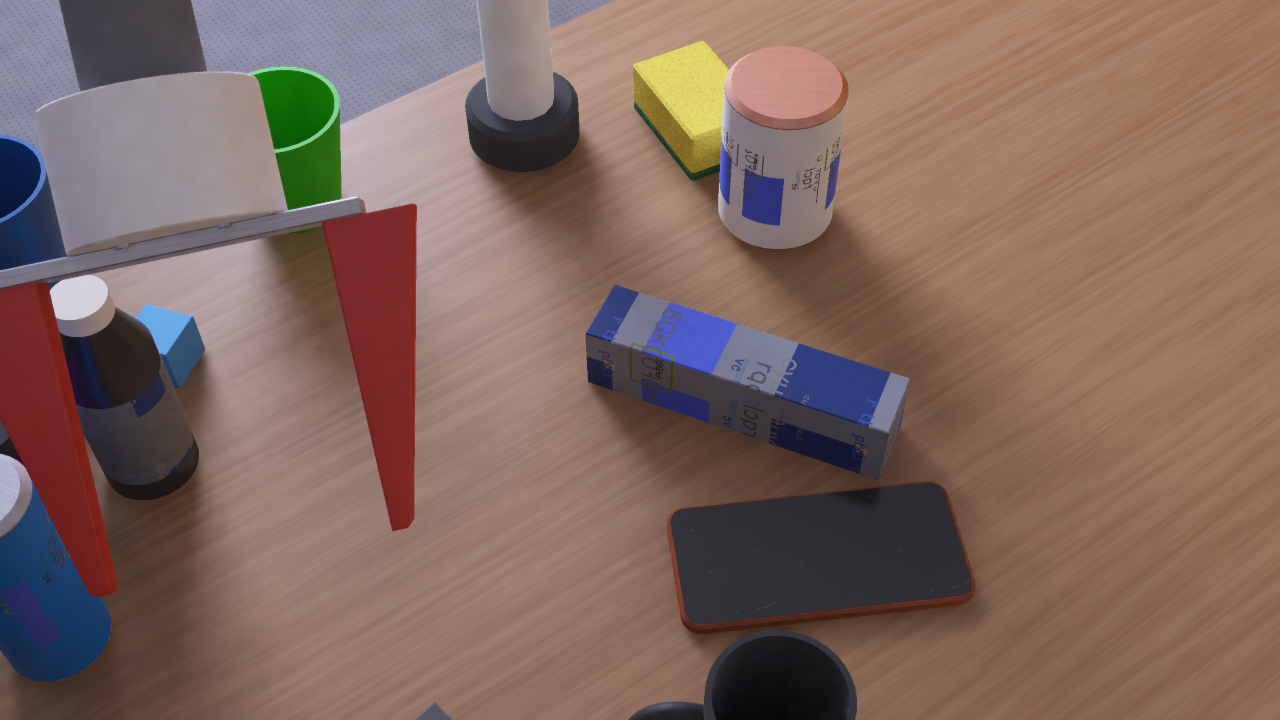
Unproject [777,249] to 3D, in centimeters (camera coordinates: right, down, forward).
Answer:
(8.7, -7.0, 92.8)

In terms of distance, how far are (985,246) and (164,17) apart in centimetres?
59.4

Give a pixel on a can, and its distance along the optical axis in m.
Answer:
(781, 146), 0.860 m

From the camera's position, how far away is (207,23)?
2.415 metres

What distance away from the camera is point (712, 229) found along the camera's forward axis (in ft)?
3.103

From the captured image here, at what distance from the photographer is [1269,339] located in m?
0.884

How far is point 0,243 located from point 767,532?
0.452 metres

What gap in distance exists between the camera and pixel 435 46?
7.787 feet

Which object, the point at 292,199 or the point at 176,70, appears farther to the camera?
the point at 292,199

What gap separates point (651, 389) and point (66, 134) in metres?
0.437

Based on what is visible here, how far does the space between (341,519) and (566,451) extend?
131 millimetres

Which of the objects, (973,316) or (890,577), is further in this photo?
(973,316)

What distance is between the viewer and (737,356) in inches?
32.29

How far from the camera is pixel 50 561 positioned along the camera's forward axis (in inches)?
27.03

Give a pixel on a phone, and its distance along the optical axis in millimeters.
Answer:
(817,557), 781 millimeters

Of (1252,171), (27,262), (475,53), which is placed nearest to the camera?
(27,262)

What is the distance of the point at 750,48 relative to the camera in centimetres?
106.0

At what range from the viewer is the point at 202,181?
0.463 meters

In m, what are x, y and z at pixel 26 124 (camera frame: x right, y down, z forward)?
(-0.947, -0.364, 2.262)
